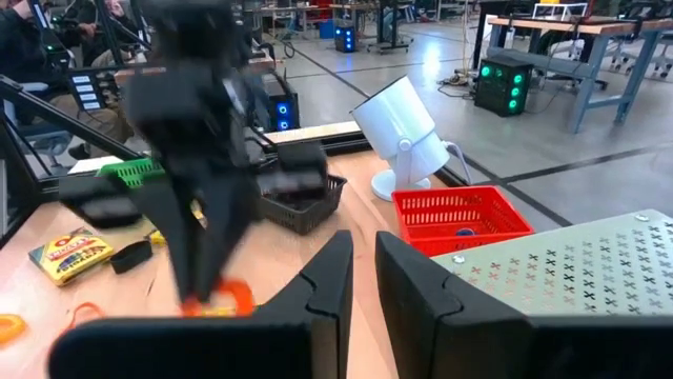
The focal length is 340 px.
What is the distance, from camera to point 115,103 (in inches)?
70.76

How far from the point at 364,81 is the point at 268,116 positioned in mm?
2297

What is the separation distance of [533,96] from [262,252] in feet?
13.048

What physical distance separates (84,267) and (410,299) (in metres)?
0.519

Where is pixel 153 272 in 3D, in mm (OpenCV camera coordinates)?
(-241, 112, 449)

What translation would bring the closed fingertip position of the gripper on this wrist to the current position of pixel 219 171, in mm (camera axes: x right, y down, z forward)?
(-90, -30, 124)

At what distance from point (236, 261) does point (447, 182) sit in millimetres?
376

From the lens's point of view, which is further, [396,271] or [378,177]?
[378,177]

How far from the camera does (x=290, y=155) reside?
0.229 meters

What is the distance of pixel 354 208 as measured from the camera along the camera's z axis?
558 millimetres

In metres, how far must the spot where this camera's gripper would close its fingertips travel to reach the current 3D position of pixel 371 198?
0.478

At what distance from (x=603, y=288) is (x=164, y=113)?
0.967 ft

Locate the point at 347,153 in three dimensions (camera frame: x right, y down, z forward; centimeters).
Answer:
(2.6, -7.5, 74.6)

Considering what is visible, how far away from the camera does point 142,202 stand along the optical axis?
0.722 feet

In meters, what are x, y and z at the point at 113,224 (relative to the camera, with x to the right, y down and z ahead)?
(-0.173, 0.029, 0.264)

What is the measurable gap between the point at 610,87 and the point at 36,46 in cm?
450.6

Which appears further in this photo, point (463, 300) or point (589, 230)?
point (589, 230)

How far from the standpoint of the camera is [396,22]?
578.4 centimetres

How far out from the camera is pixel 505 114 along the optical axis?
3.340m

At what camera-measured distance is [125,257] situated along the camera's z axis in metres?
0.452

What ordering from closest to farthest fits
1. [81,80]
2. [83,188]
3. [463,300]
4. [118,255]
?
[463,300]
[83,188]
[118,255]
[81,80]

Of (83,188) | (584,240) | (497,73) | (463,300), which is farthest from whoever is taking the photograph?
(497,73)

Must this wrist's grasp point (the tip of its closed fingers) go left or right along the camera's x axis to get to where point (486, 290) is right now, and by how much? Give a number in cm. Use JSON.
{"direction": "right", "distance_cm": 8.9}

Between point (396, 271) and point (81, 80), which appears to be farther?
point (81, 80)

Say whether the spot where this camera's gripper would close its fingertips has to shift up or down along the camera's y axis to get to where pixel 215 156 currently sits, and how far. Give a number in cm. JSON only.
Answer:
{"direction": "up", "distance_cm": 4.0}

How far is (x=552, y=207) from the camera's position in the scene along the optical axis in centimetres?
200.6

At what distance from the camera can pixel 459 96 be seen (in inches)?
157.19
